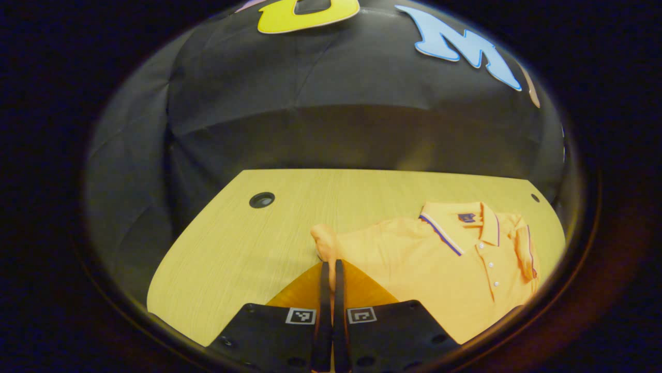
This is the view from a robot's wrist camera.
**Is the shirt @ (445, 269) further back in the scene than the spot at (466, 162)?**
nope

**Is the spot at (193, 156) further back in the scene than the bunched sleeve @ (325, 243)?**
yep

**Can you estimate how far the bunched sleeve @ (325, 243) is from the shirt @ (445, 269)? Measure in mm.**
About 166 mm, straight-line.

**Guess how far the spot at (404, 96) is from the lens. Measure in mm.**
It's about 276 mm away.

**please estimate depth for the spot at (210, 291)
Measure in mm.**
Looks like 132 mm.

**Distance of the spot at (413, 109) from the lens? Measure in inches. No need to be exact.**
The depth is 11 in.

